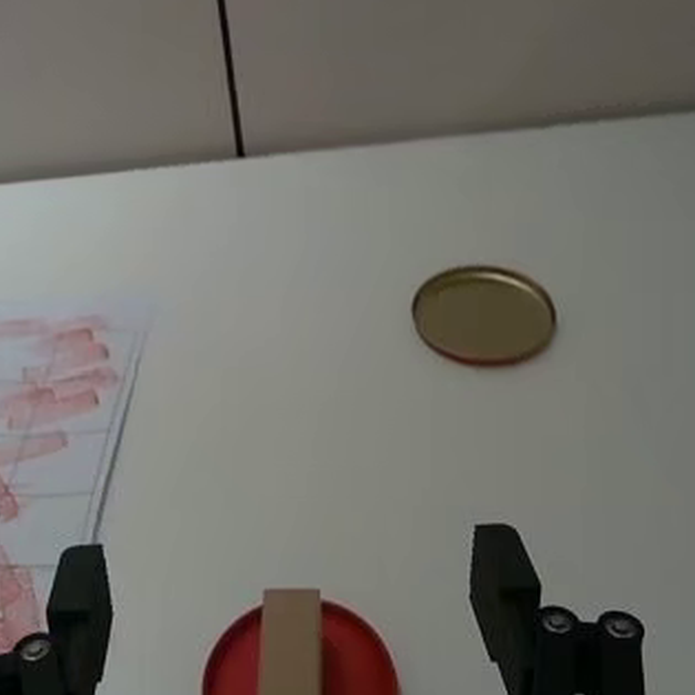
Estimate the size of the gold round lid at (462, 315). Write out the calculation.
Real size ≈ 6.5 cm
Edges: (413, 315), (554, 315)
Apparent size = 554 - 413 = 141 px
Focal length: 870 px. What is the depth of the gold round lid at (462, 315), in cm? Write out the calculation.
Distance from the camera = focal length * real size / apparent size = 870 * 6.5 / 141 = 40.1 cm
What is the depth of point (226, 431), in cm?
37.3
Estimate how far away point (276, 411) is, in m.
0.379
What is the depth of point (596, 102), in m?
0.523
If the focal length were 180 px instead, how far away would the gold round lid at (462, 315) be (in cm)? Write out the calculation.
Distance from the camera = focal length * real size / apparent size = 180 * 6.5 / 141 = 8.3 cm
